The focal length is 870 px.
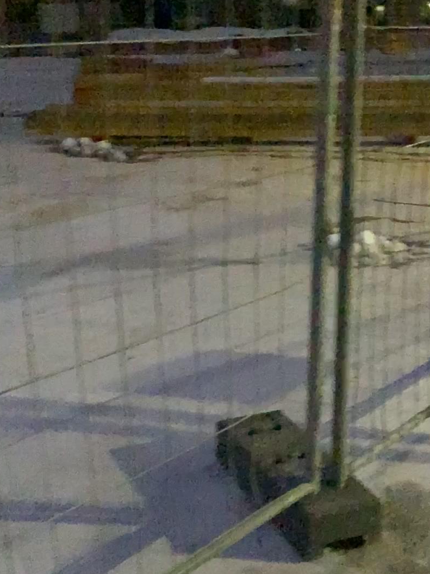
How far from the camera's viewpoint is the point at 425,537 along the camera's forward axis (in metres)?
2.41

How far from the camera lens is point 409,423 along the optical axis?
313 cm

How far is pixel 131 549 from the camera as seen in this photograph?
2330 millimetres

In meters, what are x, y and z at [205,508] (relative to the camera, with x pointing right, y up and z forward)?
(-0.03, -0.66, 2.53)

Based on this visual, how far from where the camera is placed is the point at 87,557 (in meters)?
2.29

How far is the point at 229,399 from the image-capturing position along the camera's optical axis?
3226 mm

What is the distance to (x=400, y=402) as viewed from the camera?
130 inches

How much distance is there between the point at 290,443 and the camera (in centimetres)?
267

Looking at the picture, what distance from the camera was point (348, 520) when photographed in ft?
7.77

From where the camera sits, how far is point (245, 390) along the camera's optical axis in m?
3.29
